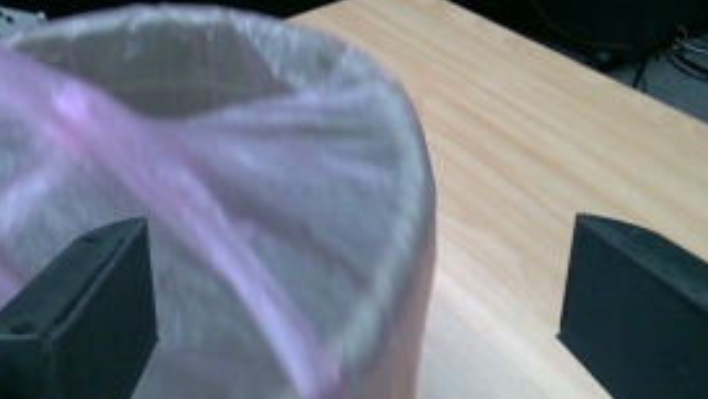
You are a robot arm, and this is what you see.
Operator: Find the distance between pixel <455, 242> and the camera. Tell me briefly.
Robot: Roughly 40.8 centimeters.
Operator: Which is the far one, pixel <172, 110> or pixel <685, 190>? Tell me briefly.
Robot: It would be pixel <685, 190>.
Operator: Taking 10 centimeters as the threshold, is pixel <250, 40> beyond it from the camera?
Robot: Yes.
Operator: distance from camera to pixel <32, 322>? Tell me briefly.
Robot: It's roughly 6.3 centimeters from the lens.
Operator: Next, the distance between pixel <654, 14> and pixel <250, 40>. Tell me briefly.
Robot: It comes to 171.6 centimeters.
